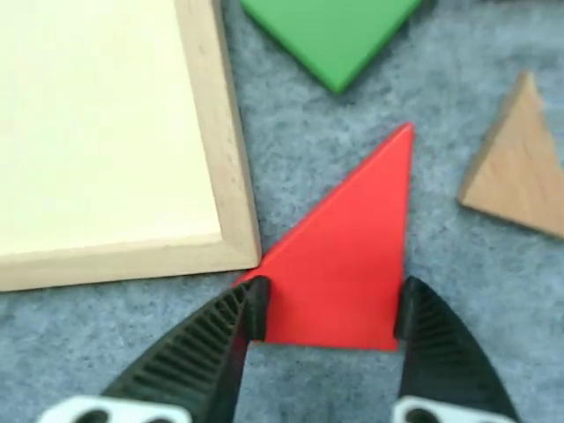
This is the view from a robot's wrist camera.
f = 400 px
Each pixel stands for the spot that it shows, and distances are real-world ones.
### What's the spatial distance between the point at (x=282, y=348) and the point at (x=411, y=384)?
65 mm

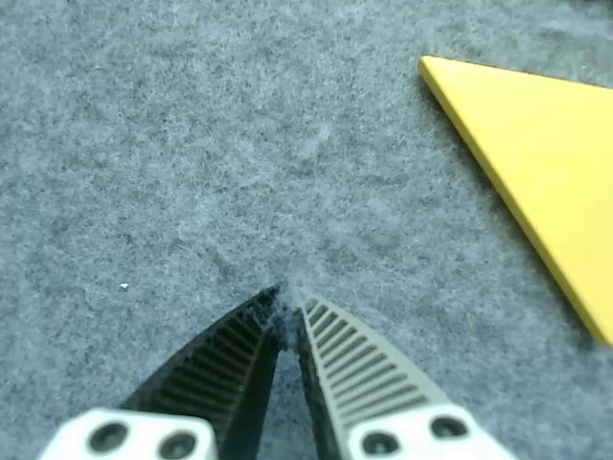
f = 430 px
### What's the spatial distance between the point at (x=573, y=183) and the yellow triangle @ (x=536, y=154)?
12 mm

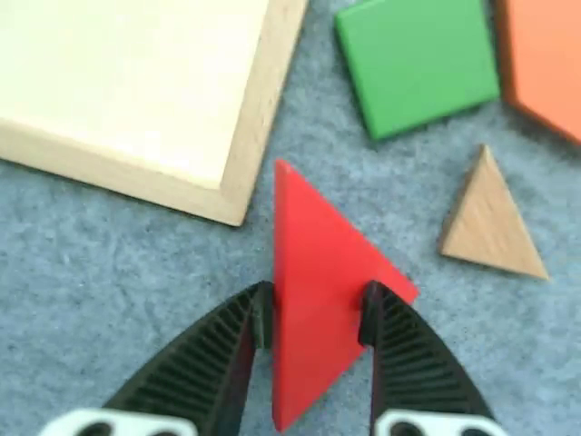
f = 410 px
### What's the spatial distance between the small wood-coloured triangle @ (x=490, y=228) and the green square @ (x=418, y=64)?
54 mm

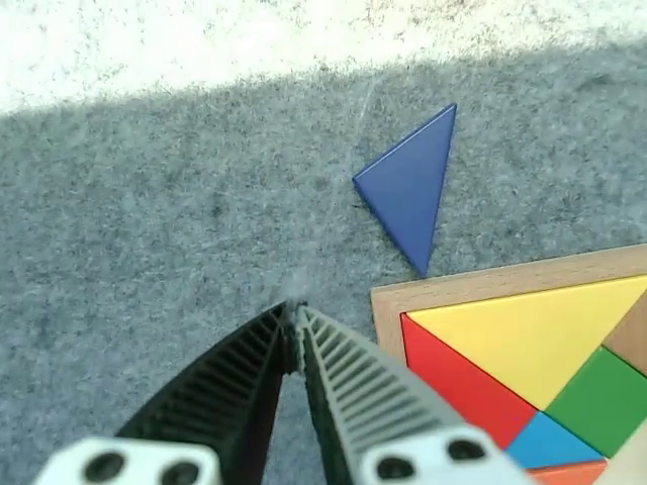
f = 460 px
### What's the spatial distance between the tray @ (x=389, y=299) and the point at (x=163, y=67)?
128 mm

